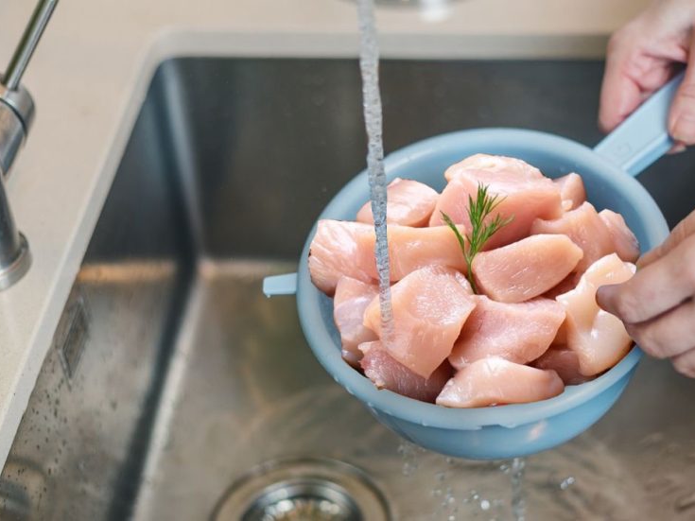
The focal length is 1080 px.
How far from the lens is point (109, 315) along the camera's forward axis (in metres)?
1.00

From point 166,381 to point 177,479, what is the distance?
12 centimetres

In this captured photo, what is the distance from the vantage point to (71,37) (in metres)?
1.12

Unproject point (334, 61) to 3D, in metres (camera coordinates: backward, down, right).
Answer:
(-1.13, -0.21, -0.01)

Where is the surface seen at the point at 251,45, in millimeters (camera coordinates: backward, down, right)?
(-1127, -223, -100)

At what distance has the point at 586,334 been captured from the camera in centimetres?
76

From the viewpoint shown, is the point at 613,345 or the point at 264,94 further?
the point at 264,94

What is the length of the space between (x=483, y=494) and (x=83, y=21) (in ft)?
2.07

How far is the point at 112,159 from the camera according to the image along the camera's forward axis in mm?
1011

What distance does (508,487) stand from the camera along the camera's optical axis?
101 centimetres

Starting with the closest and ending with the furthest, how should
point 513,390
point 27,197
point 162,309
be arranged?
point 513,390
point 27,197
point 162,309

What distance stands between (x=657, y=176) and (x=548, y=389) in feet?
1.48

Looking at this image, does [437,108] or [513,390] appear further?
[437,108]

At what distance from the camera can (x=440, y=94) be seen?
1.14 m

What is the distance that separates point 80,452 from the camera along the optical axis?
0.94 m

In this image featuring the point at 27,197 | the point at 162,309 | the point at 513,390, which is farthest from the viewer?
the point at 162,309

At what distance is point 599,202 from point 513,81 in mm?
273

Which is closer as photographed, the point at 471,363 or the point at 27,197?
the point at 471,363

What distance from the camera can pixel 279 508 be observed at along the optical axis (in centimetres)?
105

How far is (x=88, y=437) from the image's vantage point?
0.96 meters

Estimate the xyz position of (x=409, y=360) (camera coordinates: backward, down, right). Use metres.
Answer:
(-0.75, 0.07, 0.04)

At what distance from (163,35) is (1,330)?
0.41 meters

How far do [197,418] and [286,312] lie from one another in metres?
0.16
